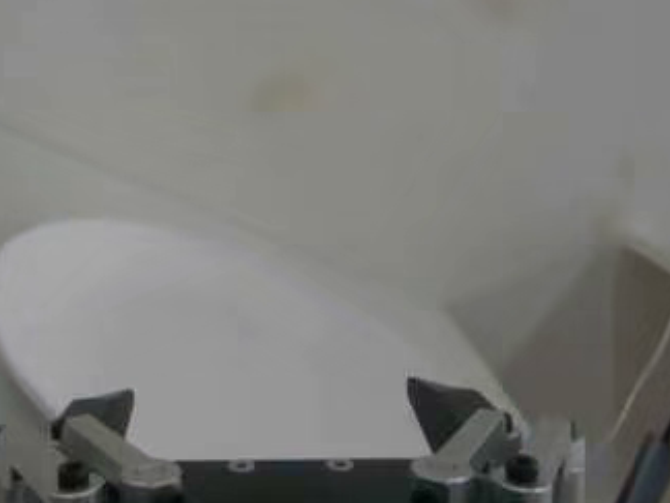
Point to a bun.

I don't see the bun anywhere in the frame.

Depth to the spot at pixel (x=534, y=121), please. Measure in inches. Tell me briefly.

The depth at the spot at pixel (x=534, y=121) is 28.9 in.

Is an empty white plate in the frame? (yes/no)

Yes.

